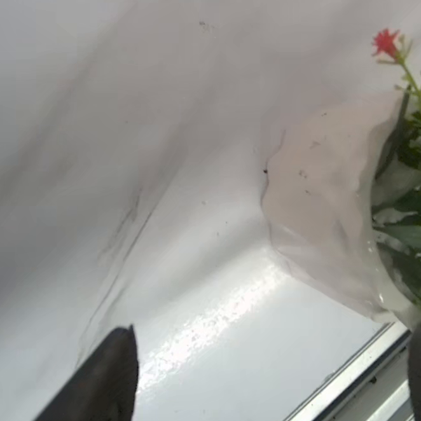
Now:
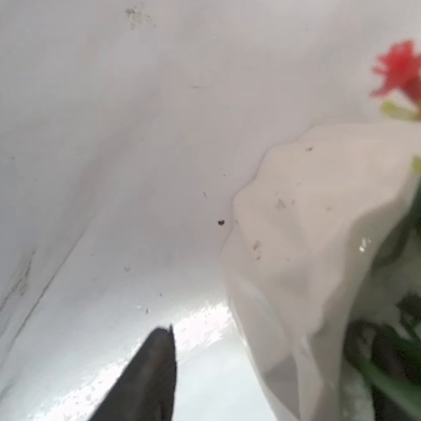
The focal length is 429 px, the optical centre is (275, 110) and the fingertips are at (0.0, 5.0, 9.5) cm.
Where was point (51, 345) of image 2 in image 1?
[154, 258]
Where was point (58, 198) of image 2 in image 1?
[157, 151]
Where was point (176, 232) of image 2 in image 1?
[236, 178]
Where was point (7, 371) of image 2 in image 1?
[123, 276]
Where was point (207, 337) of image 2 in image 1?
[258, 257]
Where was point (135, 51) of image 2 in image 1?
[205, 50]
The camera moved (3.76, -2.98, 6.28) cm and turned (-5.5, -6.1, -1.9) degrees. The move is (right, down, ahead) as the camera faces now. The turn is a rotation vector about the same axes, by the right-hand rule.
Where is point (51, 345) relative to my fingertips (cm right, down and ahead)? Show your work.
Match in image 1: (154, 258)
Lens distortion: small
Without the rotation = (154, 258) rotated by (5.5, 6.1, 1.9) degrees = (201, 207)
Disparity in x = 201 − 51 = 150 px
Pixels from centre = 201 − 275 = -74 px
Depth = (focal length × move right − pixels from centre × move ahead) / disparity = (429 × 3.76 − (-74) × 6.28) / 150 = (1613.04 − (-464.72)) / 150 = 2077.76 / 150 = 13.9 cm
Right of the camera ≈ -7.3 cm
Down from the camera ≈ 7.2 cm
Offset = (right, down, depth) − fingertips = (-7.3, 7.2, 13.9) − (0.0, 5.0, 9.5) = (-7.3, 2.2, 4.4) cm
Would the fingertips close on that exact spot? no
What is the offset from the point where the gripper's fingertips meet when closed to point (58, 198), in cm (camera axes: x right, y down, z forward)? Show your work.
Match in image 1: (157, 151)
Lens distortion: small
Without the rotation = (157, 151) rotated by (5.5, 6.1, 1.9) degrees = (205, 106)
Disparity in x = 205 − 58 = 147 px
Pixels from centre = 205 − 275 = -70 px
Depth = (focal length × move right − pixels from centre × move ahead) / disparity = (429 × 3.76 − (-70) × 6.28) / 147 = (1613.04 − (-439.6)) / 147 = 2052.64 / 147 = 14.0 cm
Right of the camera ≈ -7.1 cm
Down from the camera ≈ 2.7 cm
Offset = (right, down, depth) − fingertips = (-7.1, 2.7, 14.0) − (0.0, 5.0, 9.5) = (-7.1, -2.3, 4.5) cm
Would the fingertips close on that exact spot? no
